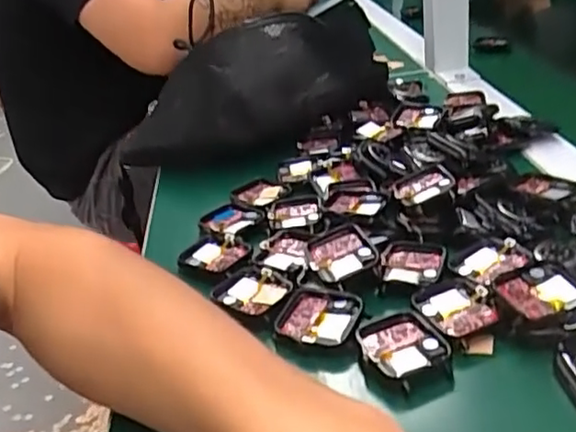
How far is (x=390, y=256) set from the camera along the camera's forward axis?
14.71 inches

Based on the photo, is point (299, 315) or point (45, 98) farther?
point (45, 98)

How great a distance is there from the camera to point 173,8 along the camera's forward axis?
0.84 metres

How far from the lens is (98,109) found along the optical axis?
3.443 feet

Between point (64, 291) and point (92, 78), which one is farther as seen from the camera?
point (92, 78)

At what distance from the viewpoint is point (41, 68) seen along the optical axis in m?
1.09

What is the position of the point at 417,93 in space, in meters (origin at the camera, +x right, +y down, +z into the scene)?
(0.128, -0.120, 0.615)

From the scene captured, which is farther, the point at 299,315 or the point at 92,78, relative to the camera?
the point at 92,78

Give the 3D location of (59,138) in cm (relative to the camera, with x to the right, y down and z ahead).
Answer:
(-41.6, -14.2, 116.5)

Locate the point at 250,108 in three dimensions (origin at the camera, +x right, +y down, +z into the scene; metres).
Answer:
(-0.030, -0.087, 0.508)

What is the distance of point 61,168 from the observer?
1.19 meters

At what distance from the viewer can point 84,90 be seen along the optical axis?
3.413 feet

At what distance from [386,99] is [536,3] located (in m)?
1.57

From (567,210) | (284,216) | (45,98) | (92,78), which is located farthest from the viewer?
(45,98)

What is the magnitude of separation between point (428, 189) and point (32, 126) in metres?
0.97

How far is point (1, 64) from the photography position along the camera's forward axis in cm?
114.4

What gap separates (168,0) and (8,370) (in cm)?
107.6

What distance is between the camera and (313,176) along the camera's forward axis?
0.47 meters

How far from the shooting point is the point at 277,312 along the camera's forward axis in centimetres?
34.4

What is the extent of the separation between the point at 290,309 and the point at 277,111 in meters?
0.21

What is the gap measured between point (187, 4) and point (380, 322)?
2.026 ft

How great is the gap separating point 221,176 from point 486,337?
0.32 m

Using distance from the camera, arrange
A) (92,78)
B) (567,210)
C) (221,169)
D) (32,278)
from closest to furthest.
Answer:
(32,278)
(567,210)
(221,169)
(92,78)
